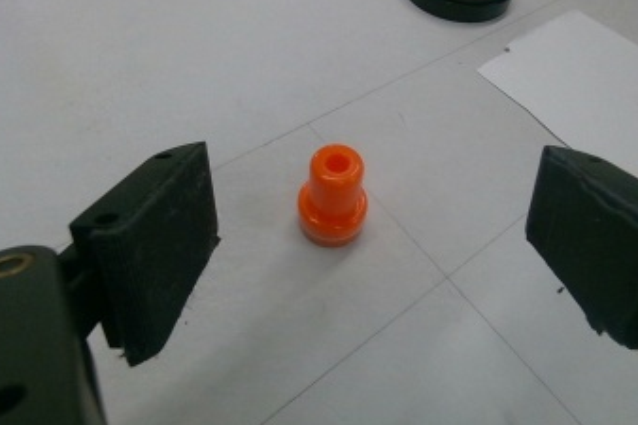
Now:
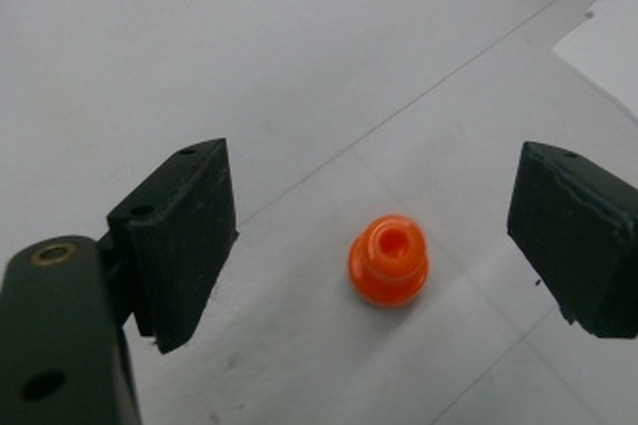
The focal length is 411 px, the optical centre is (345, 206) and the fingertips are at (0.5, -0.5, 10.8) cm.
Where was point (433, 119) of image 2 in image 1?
[379, 110]
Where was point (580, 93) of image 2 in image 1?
[499, 102]
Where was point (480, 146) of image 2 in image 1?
[418, 132]
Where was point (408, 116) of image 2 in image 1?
[359, 105]
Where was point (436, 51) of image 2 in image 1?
[385, 62]
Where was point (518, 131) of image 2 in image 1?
[449, 124]
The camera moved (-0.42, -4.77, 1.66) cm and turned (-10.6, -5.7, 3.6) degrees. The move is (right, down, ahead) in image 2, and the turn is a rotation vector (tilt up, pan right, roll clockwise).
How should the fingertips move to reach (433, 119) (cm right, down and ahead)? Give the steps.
Same point in image 1: (379, 110)
Lens distortion: small
Corrected for the turn = (379, 110) rotated by (10.6, 5.7, -3.6) degrees = (415, 20)
Shift in y = 20 - 119 = -99 px
Pixels from centre = 20 - 206 = -186 px
Depth = (focal length · move down - pixels from centre · move ahead) / shift = (411 · (-4.77) - (-186) · 1.66) / (-99) = (-1960.47 - (-308.76)) / (-99) = -1651.71 / (-99) = 16.7 cm
Right of the camera = (x - centre x) · depth / focal length = (433 - 345) · 16.7 / 411 = 3.6 cm
Down from the camera = (y - centre y) · depth / focal length = (119 - 206) · 16.7 / 411 = -3.5 cm
Offset = (right, down, depth) - fingertips = (3.6, -3.5, 16.7) - (0.5, -0.5, 10.8) = (3.1, -3.0, 5.9) cm
If I closed now, would that point be between the fingertips? no
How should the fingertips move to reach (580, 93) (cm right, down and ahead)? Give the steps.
Same point in image 1: (499, 102)
Lens distortion: small
Corrected for the turn = (499, 102) rotated by (10.6, 5.7, -3.6) degrees = (551, -3)
Shift in y = -3 - 93 = -96 px
Pixels from centre = -3 - 206 = -209 px
Depth = (focal length · move down - pixels from centre · move ahead) / shift = (411 · (-4.77) - (-209) · 1.66) / (-96) = (-1960.47 - (-346.94)) / (-96) = -1613.53 / (-96) = 16.8 cm
Right of the camera = (x - centre x) · depth / focal length = (580 - 345) · 16.8 / 411 = 9.6 cm
Down from the camera = (y - centre y) · depth / focal length = (93 - 206) · 16.8 / 411 = -4.6 cm
Offset = (right, down, depth) - fingertips = (9.6, -4.6, 16.8) - (0.5, -0.5, 10.8) = (9.1, -4.1, 6.0) cm
If I closed now, would that point be between the fingertips? no
